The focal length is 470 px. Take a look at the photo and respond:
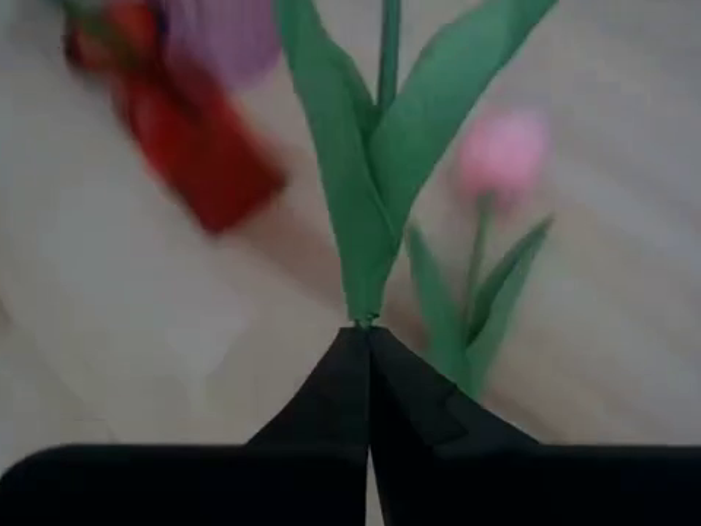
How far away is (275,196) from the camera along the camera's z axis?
0.791ft

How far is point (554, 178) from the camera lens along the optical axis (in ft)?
0.76

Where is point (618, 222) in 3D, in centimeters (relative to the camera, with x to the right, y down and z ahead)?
(12.3, -1.8, 22.5)

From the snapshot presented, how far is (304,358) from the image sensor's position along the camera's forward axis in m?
0.22

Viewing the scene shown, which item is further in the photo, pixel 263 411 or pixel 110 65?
pixel 263 411

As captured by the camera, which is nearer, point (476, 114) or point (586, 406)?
point (586, 406)

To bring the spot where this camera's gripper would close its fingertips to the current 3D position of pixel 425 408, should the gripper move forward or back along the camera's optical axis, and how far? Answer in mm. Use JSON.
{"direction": "back", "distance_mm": 41}

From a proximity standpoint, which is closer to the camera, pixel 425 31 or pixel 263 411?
pixel 263 411

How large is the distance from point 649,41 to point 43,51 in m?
0.34

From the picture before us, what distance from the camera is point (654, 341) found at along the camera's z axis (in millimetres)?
212

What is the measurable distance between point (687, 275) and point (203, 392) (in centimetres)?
22.5

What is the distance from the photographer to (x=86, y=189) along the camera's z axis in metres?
0.25

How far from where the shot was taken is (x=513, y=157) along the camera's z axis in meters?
0.24

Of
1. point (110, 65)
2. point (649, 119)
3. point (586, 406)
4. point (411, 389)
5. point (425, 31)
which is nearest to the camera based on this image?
point (411, 389)

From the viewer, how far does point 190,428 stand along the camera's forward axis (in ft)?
0.71

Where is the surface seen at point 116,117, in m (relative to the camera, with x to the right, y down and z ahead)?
(-0.134, -0.083, 0.262)

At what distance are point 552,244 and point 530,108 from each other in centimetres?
7.1

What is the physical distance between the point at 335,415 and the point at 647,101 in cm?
24.8

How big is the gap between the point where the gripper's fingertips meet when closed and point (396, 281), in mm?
118

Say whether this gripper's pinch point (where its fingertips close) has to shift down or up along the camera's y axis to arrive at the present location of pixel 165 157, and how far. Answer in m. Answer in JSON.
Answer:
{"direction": "up", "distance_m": 0.062}

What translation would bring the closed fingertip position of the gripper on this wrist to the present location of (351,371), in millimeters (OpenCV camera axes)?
(-4, -1, -30)

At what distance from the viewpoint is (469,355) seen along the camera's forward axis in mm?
215

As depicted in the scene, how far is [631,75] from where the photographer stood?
242mm

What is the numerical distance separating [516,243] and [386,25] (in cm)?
13.9

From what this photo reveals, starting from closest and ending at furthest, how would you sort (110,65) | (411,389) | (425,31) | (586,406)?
(411,389), (110,65), (586,406), (425,31)

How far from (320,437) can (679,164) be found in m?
0.24

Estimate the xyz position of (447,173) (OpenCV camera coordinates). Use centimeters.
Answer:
(4.7, -4.4, 23.7)
